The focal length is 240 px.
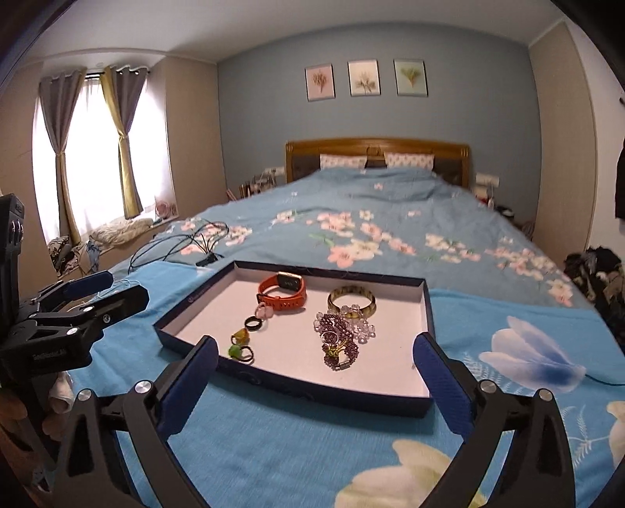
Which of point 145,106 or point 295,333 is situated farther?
point 145,106

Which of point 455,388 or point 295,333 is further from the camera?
point 295,333

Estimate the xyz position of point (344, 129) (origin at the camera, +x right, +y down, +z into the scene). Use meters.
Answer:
(0.299, -1.363, 2.026)

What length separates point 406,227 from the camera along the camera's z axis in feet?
2.85

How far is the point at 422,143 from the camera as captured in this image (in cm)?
175.7

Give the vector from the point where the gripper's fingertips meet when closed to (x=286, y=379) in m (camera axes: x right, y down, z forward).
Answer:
(-0.022, 0.050, 0.047)

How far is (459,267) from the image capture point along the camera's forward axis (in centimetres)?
54.1

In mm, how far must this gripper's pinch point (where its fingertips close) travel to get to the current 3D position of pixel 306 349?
121

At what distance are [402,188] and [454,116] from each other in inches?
41.78

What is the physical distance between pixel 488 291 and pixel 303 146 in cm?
223.8

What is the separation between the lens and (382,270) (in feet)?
1.69

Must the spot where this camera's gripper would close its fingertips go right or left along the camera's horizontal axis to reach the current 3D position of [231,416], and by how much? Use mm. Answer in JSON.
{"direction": "left", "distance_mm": 72}

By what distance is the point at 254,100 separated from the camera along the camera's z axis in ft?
7.09

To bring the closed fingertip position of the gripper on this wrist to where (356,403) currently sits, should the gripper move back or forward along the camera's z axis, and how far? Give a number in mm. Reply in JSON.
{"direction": "forward", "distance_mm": 36}

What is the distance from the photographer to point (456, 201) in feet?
4.14

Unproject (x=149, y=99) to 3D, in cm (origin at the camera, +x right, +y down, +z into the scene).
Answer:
(-181.4, -189.4, 166.0)

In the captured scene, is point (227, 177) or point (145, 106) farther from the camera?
point (227, 177)

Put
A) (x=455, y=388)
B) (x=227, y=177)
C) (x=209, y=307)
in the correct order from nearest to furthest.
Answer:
(x=455, y=388) → (x=209, y=307) → (x=227, y=177)

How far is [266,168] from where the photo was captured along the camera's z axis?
251.5cm

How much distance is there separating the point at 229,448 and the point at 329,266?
0.44 meters

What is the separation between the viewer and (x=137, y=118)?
1643 mm

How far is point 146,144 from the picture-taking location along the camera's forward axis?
185.1 centimetres

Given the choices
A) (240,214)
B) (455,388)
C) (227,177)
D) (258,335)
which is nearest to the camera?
(455,388)

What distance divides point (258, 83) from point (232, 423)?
2.98m

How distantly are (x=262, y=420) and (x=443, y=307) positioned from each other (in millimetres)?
248

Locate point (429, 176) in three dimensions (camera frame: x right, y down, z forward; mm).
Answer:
(906, -739, 1623)

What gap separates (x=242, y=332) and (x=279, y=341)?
1.69 inches
